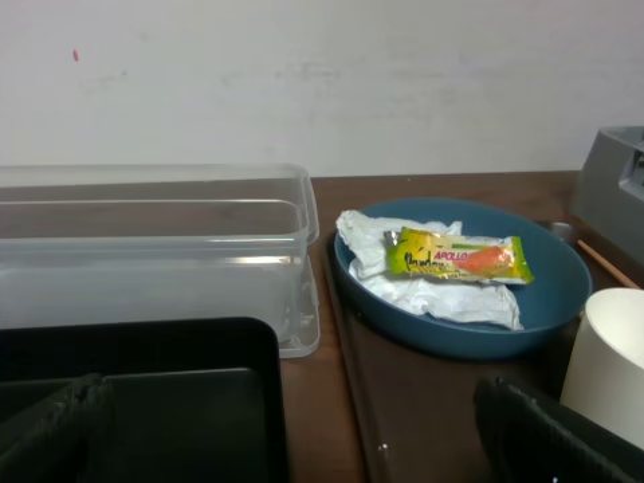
left or right for the cup
Right.

If the gripper were to line up with the dark blue plate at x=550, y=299, would it shift left or right?
Right.

Left/right offset of the white tissue at x=455, y=301 with respect to the end effector? A rough figure will do.
Right by 14 centimeters.

